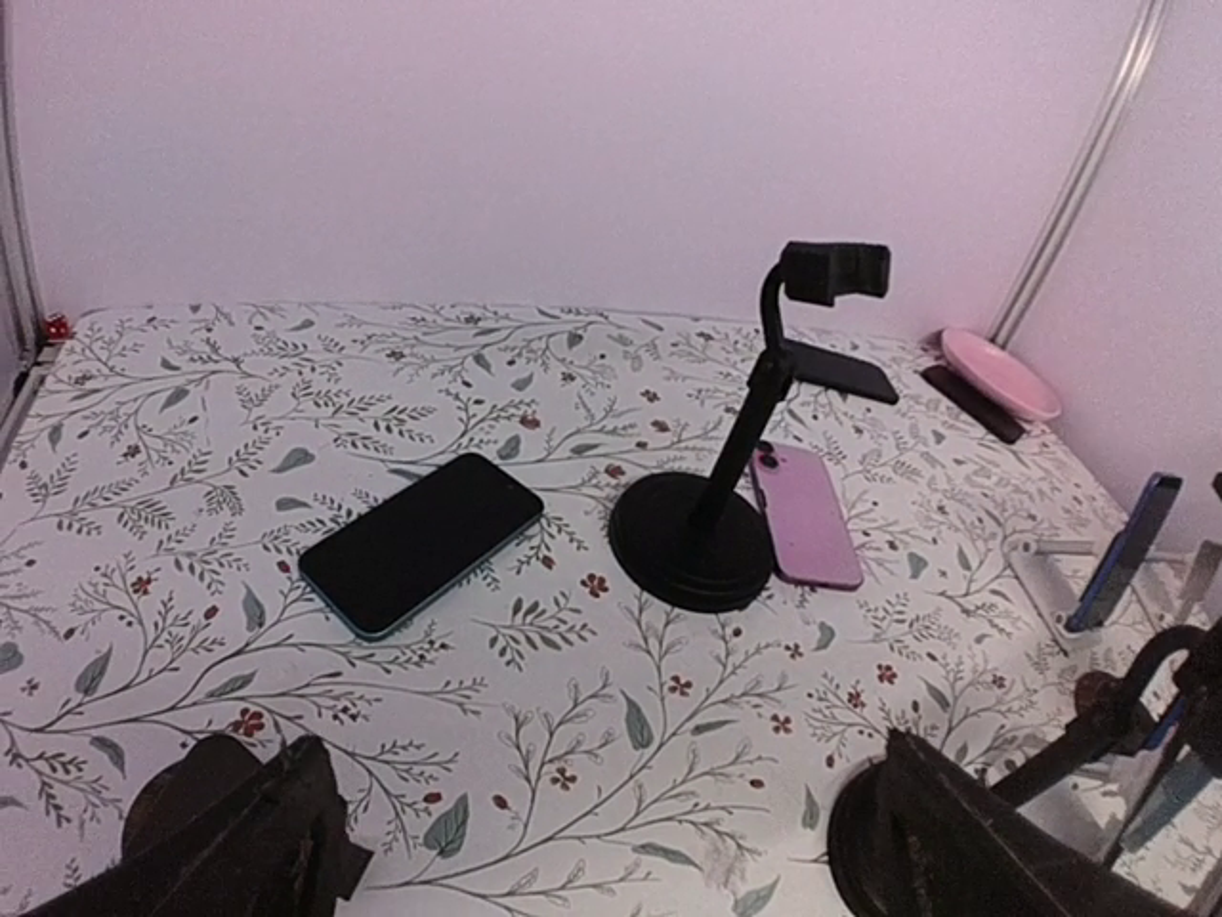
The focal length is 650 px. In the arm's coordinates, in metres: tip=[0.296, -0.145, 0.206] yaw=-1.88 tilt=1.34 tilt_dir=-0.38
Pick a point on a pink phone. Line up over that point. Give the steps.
Pink phone: pixel (795, 491)
Where the gripper would land: below the picture
Error right in the picture ~ 0.201 m
Error up in the picture ~ 0.315 m
Picture right, in the arm's axes = (cos(yaw), sin(yaw)) = (cos(-1.88), sin(-1.88)) = (-0.304, -0.953)
Picture up, in the arm's axes = (-sin(yaw), cos(yaw)) = (0.953, -0.304)
Move = error right * picture right + error up * picture up = 0.201 * (-0.304, -0.953) + 0.315 * (0.953, -0.304) = (0.239, -0.287) m
Goal = tip + move = (0.296, -0.145) + (0.239, -0.287) = (0.535, -0.432) m
Distance to move = sqrt(0.239**2 + (-0.287)**2) = 0.373 m
Lined up before the move (within 0.02 m)? 0.373 >= 0.02, so no
